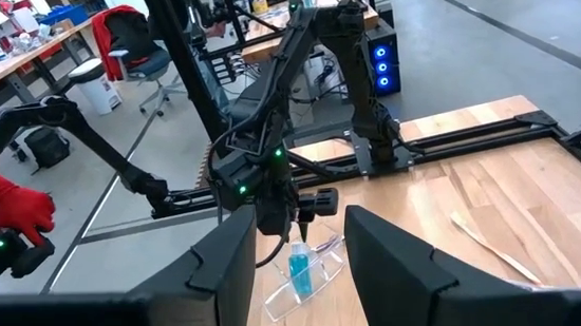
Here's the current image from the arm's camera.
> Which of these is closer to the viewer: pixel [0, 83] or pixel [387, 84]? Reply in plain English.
That would be pixel [387, 84].
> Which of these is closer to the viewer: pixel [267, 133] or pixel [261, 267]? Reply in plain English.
That would be pixel [267, 133].
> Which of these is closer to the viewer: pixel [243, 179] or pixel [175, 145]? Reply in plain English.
That would be pixel [243, 179].
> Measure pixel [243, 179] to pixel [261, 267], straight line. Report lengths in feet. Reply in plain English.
They're about 1.0 ft apart.
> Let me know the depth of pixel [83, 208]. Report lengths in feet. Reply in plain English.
Approximately 8.8 ft.
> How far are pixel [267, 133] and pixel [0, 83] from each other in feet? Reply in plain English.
They're about 14.2 ft apart.
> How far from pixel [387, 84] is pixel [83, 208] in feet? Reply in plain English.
The distance is about 8.6 ft.
